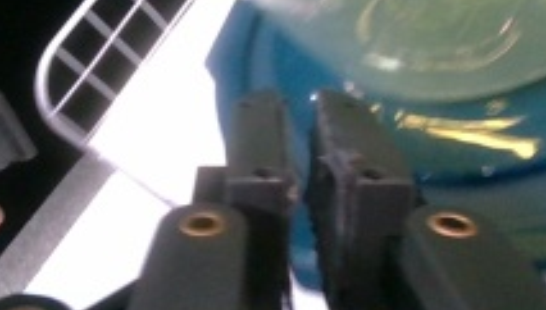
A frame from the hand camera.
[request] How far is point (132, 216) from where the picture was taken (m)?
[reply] Approximately 0.545 meters.
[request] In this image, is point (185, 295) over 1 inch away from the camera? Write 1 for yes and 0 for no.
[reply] 1
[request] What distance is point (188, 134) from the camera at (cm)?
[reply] Approximately 26.5 centimeters.
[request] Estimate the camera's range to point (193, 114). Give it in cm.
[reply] Approximately 27.1 centimeters.
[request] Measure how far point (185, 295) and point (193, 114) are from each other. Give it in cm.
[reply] Approximately 21.5 centimeters.
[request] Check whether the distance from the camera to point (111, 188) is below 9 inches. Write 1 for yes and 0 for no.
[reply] 0
